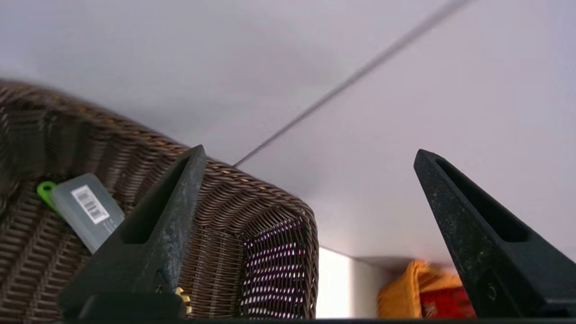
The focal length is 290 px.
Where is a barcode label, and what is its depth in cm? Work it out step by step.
Pixel: (83, 194)
Endpoints: (78, 188), (102, 220)
Span in pixels = sqrt((102 - 78)**2 + (220 - 188)**2) = 40 px
Real span ~ 3.6 cm
Depth = focal length * real span / span in pixels = 290 * 3.6 / 40 = 26.1 cm
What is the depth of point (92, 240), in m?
0.245
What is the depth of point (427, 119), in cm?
20.9
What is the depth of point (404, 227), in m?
0.371
